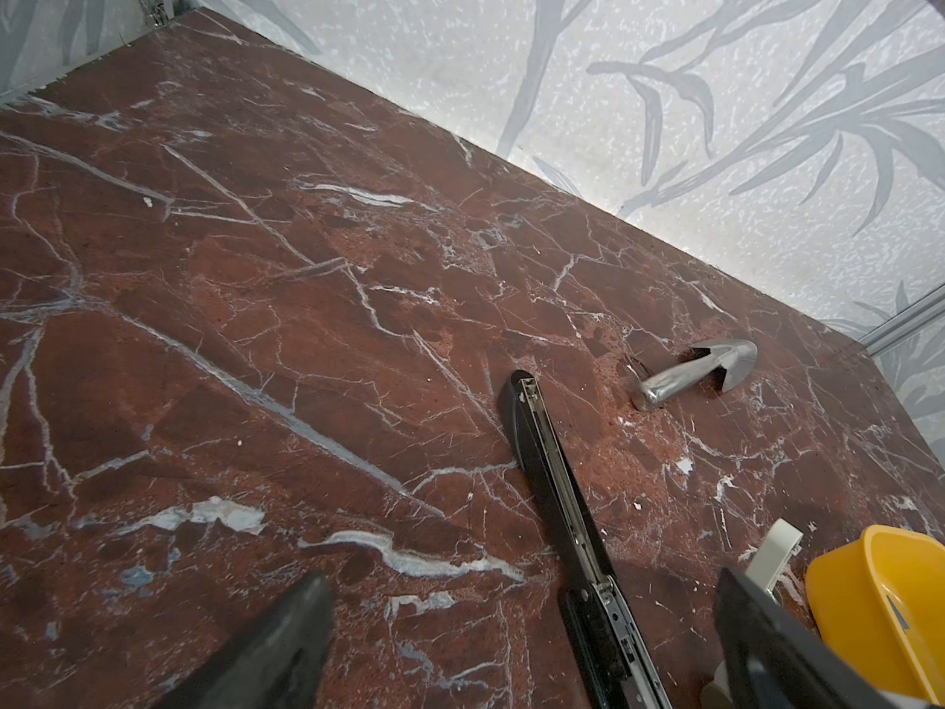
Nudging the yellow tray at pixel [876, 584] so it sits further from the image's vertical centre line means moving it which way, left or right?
Right
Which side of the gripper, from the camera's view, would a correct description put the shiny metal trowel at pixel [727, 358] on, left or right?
Right
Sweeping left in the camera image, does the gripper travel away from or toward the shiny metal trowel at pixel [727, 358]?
Away from
